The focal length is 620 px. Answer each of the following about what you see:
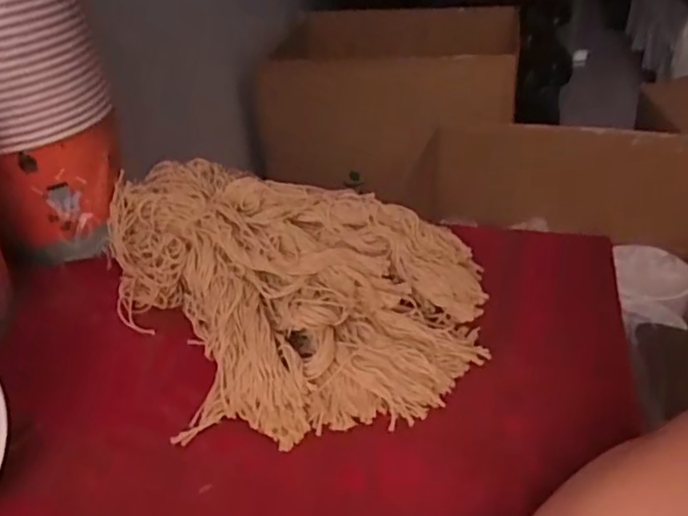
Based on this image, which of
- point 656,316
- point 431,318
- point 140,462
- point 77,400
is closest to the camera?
point 140,462

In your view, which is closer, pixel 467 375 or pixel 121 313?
pixel 467 375

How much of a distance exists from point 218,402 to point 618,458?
26.3 centimetres

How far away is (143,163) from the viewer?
1.79 m

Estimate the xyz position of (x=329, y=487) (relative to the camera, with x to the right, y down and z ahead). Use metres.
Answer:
(-0.009, 0.142, 0.383)

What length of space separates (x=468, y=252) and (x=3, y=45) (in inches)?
16.76

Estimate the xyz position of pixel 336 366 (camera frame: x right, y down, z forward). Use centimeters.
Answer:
(-0.6, 7.9, 45.2)

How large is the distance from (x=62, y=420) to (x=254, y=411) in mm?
140

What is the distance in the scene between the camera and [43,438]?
427mm

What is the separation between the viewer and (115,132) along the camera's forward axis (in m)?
0.61

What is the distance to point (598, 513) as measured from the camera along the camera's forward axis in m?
0.30

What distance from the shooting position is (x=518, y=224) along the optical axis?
1.15m

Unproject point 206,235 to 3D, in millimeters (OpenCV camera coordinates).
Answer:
(-113, -19, 508)

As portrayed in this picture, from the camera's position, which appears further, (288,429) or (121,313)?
(121,313)

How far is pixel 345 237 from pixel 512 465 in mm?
229

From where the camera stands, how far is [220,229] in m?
0.51

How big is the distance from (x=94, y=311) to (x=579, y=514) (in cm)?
43.0

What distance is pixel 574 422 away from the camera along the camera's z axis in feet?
1.39

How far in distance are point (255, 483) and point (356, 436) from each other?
7.4 cm

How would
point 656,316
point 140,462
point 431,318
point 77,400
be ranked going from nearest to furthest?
point 140,462
point 77,400
point 431,318
point 656,316

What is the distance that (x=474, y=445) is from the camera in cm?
39.8

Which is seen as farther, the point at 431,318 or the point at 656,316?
the point at 656,316

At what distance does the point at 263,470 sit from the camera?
0.40 m
